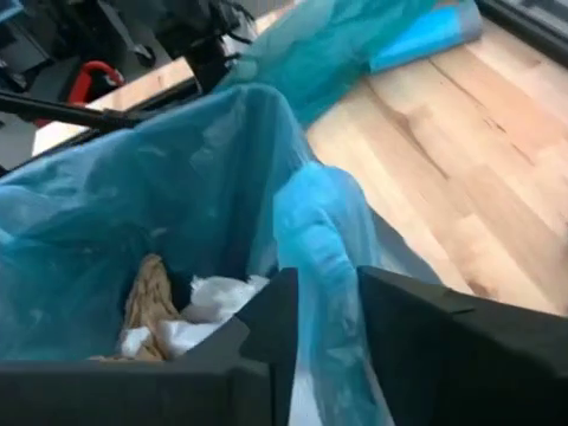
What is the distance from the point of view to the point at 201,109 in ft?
0.59

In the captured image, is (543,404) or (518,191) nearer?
(543,404)

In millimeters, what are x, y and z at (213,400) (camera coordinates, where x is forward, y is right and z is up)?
(33, -6, -16)

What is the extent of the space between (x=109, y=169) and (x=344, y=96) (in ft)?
1.26

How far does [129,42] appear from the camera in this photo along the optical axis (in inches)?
88.73

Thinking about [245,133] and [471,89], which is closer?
[245,133]

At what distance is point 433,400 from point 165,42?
52.7cm

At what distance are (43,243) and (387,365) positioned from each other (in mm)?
187

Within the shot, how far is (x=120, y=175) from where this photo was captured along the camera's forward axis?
191 millimetres

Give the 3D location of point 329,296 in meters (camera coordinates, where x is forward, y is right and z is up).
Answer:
(0.099, 0.012, -0.022)

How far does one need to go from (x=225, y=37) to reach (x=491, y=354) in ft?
1.87

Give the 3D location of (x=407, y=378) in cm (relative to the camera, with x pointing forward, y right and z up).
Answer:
(7.4, 2.4, -3.2)

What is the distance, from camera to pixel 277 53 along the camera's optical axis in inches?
19.59

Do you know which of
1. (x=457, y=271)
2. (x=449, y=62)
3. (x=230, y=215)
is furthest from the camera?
(x=449, y=62)

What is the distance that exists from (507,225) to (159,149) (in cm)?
30.6

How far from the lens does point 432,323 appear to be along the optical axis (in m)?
0.07

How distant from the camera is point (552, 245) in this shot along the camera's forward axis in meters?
0.32

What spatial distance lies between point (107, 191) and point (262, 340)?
0.16m

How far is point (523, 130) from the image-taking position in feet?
1.28

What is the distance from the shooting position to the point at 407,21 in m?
0.49

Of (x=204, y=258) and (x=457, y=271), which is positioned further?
(x=457, y=271)

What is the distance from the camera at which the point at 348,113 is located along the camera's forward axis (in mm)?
486

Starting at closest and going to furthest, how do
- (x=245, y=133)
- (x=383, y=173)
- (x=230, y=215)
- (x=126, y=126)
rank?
(x=245, y=133) < (x=230, y=215) < (x=383, y=173) < (x=126, y=126)
